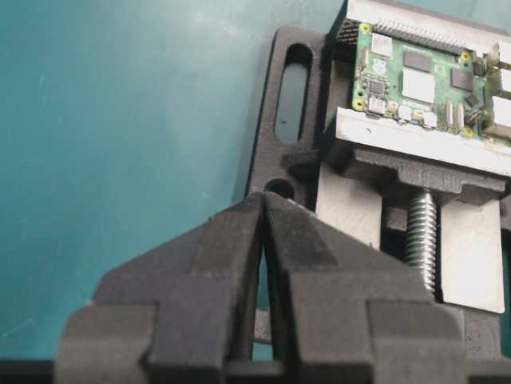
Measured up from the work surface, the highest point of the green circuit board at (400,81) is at 6.1 cm.
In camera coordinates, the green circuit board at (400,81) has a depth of 26.4 cm.
